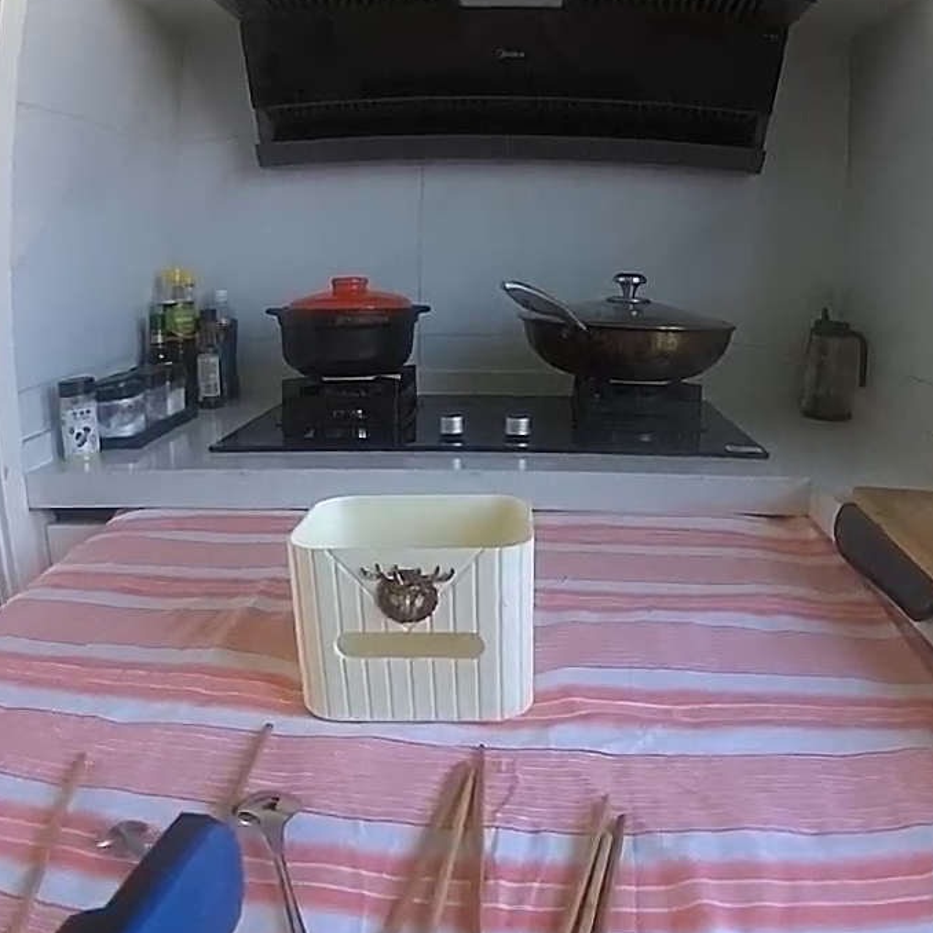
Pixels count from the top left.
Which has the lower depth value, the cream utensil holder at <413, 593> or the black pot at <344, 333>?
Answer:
the cream utensil holder
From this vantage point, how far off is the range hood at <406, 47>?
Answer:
115cm
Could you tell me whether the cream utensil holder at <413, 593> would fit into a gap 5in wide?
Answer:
no
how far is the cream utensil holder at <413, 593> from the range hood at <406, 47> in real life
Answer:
107cm
